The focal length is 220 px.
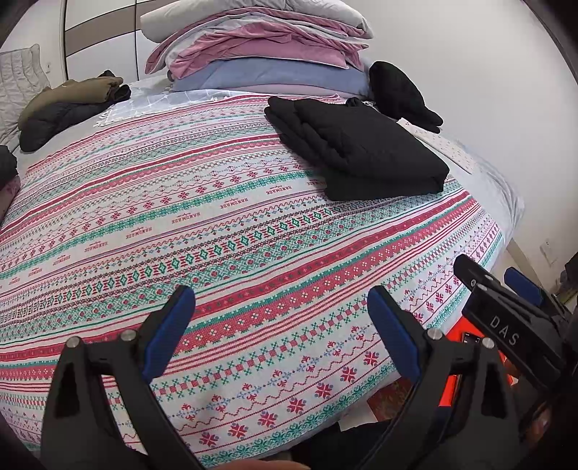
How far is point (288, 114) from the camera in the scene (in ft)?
1.300

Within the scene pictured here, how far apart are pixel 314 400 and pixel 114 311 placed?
211mm

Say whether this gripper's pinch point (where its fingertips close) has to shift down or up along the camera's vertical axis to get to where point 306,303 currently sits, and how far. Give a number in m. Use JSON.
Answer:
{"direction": "down", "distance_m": 0.039}

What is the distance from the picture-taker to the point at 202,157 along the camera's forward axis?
0.350m

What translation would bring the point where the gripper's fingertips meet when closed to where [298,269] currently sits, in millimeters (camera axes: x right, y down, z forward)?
(20, 8, 110)

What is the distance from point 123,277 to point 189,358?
0.381 ft

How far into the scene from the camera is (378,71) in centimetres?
67.6

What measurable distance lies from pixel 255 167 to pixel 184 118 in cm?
29.7

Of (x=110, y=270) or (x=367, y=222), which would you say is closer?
(x=110, y=270)

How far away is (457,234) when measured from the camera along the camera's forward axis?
328 mm

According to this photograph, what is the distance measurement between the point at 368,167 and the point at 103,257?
35.8cm

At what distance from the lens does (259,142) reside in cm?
39.8

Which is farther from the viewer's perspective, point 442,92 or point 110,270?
point 442,92

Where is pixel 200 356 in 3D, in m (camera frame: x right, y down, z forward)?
(-0.071, 0.111, 0.165)

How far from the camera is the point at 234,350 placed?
17.5cm

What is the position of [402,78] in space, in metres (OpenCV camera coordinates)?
(0.508, -0.630, 0.660)

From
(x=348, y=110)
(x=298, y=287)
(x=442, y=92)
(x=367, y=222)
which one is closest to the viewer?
(x=298, y=287)

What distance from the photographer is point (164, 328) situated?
0.238ft

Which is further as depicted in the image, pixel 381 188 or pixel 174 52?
pixel 174 52

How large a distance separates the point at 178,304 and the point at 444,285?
0.329 meters

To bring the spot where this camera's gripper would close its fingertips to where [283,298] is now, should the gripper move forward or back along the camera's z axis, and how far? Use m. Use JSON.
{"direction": "forward", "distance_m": 0.086}

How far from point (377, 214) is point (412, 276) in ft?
0.372

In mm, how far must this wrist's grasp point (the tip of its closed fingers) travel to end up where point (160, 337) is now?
77

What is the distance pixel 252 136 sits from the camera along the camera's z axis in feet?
1.359

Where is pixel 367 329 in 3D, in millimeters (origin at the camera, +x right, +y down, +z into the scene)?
(91, 104, 204)

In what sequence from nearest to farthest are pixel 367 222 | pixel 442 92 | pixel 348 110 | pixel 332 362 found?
pixel 332 362 → pixel 367 222 → pixel 348 110 → pixel 442 92

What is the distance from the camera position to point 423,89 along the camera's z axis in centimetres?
76.7
